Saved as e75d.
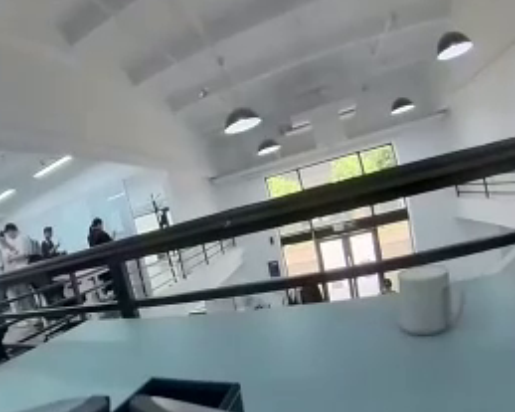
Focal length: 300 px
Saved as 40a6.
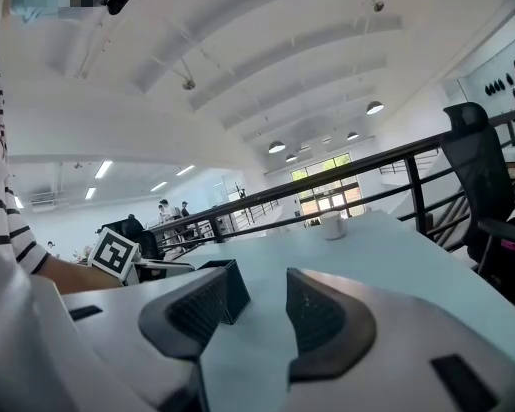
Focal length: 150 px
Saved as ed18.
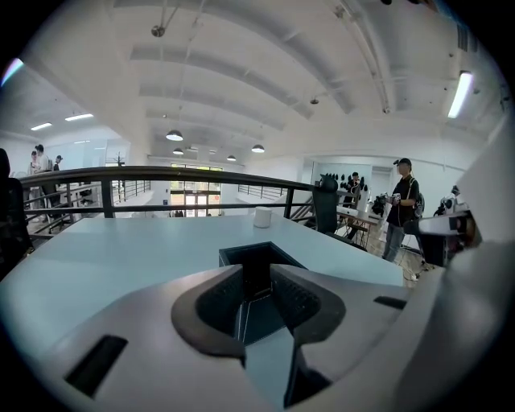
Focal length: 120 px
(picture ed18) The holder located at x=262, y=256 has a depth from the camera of 0.19 metres.
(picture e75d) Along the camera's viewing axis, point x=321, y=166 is 7.64 metres out.
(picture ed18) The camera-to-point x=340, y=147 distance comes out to 3.54 metres.
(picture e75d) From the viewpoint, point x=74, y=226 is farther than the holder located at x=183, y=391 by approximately 5.14 metres.
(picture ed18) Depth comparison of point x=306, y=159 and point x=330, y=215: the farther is point x=306, y=159.
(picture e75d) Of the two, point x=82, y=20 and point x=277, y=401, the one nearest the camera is point x=277, y=401.
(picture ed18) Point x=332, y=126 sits 3.60 metres from the camera.
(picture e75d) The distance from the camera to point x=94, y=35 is 3.51 metres.
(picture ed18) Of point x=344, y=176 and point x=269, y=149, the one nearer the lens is point x=344, y=176.
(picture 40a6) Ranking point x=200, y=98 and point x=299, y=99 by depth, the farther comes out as point x=299, y=99.
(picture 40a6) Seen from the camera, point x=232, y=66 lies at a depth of 2.61 metres.
